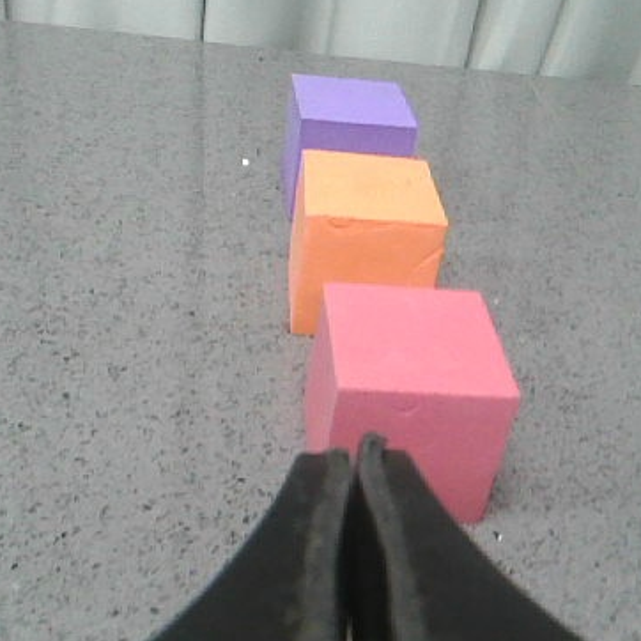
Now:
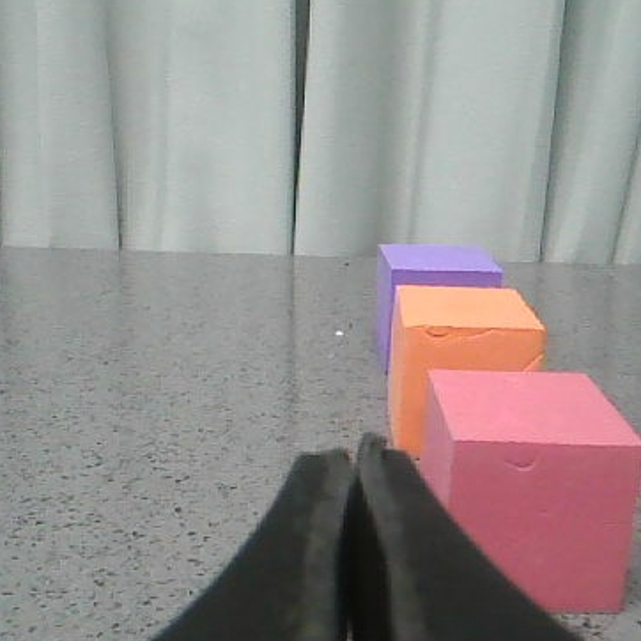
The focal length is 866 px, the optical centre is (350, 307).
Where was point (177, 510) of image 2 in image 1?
[65, 397]
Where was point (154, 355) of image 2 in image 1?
[44, 183]
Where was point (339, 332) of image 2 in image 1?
[245, 160]
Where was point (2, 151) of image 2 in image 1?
out of view
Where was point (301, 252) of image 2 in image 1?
[212, 37]
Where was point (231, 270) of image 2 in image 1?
[132, 60]
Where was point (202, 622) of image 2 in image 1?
on the gripper
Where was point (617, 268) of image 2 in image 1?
[542, 82]
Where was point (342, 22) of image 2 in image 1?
out of view
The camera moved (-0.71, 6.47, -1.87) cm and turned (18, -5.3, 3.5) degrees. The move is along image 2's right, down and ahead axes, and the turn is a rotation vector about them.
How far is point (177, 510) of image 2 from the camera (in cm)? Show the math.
Same point in image 1: (65, 397)
Lens distortion: small
With the camera's turn undone = (65, 397) rotated by (-18, 5.3, -3.5) degrees = (146, 701)
Parallax in y = 701 − 510 = 191 px
Pixels from centre = 701 − 307 = 394 px
Depth = (focal length × move down − pixels from centre × move ahead) / parallax = (866 × 6.47 − 394 × (-1.87)) / 191 = (5603.02 − (-736.78)) / 191 = 6339.8 / 191 = 33.2 cm
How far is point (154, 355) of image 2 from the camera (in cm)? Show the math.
Same point in image 1: (44, 183)
Lens distortion: small
With the camera's turn undone = (44, 183) rotated by (-18, 5.3, -3.5) degrees = (131, 473)
Parallax in y = 473 − 355 = 118 px
Pixels from centre = 473 − 307 = 166 px
Depth = (focal length × move down − pixels from centre × move ahead) / parallax = (866 × 6.47 − 166 × (-1.87)) / 118 = (5603.02 − (-310.42)) / 118 = 5913.44 / 118 = 50.1 cm
